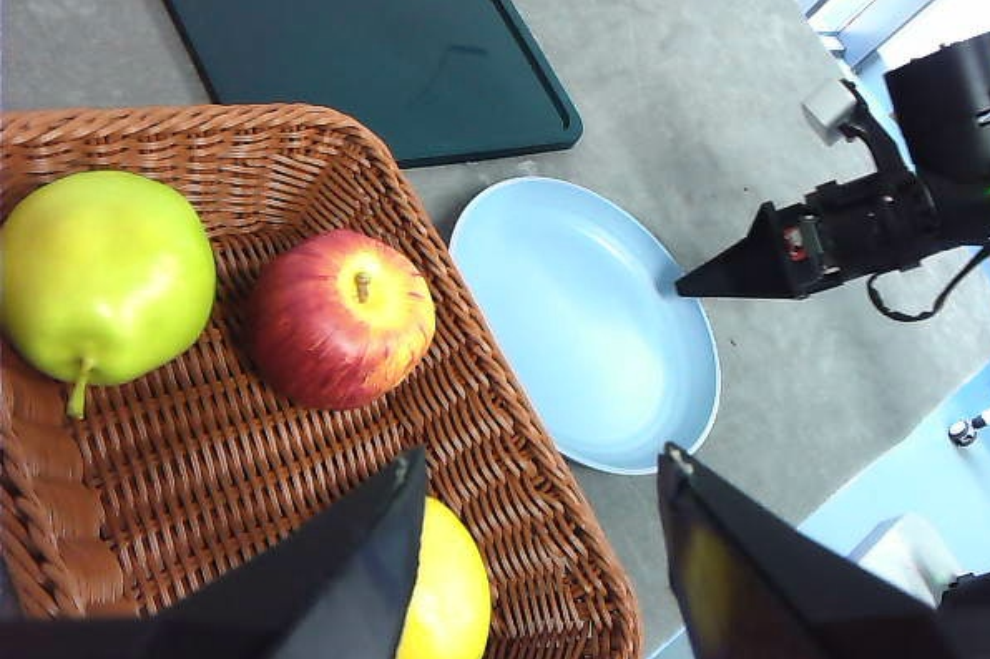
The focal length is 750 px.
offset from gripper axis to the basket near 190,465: 141 millimeters left / 89 millimeters down.
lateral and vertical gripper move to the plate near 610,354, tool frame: 43 millimeters right / 120 millimeters down.
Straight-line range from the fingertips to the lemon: 166 millimeters.
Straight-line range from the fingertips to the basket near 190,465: 222 millimeters.
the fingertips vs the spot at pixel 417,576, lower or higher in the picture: Higher.
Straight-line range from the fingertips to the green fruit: 193 millimeters.
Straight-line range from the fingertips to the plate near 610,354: 356 millimeters.
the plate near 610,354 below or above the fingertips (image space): Above.
